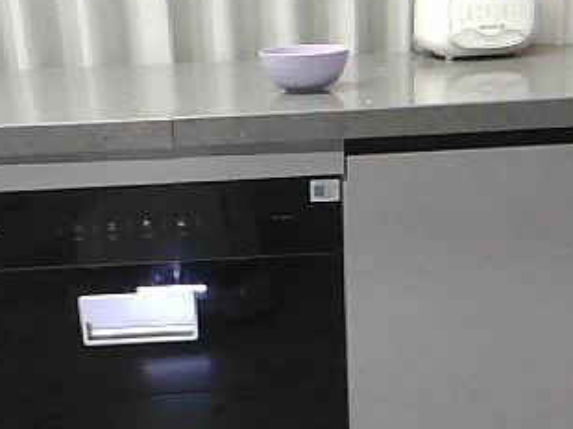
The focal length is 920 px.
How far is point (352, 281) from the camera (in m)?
1.290
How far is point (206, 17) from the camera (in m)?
1.780
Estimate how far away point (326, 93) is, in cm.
132.7
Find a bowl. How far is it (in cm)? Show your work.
Location: (309, 65)
Edges: (263, 68), (342, 68)
Span in pixels = 342 − 263 = 79 px
Real span ≈ 11.4 cm
Depth = focal length × real span ÷ span in pixels = 920 × 11.4 ÷ 79 = 132.8 cm
